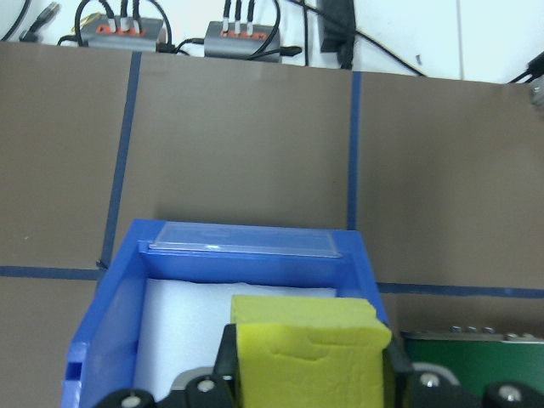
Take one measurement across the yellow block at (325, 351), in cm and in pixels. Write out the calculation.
True size ≈ 4.8 cm
Opposite edges: (238, 351), (381, 351)
Size in the image = 381 - 238 = 143 px
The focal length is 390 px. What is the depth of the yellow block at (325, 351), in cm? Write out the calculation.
Distance from the camera = focal length * true size / size in the image = 390 * 4.8 / 143 = 13.1 cm
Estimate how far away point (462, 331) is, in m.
0.410
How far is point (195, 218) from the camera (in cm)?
41.3
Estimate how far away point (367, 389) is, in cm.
13.0
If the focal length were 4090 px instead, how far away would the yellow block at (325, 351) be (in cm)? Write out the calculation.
Distance from the camera = focal length * true size / size in the image = 4090 * 4.8 / 143 = 137.3 cm
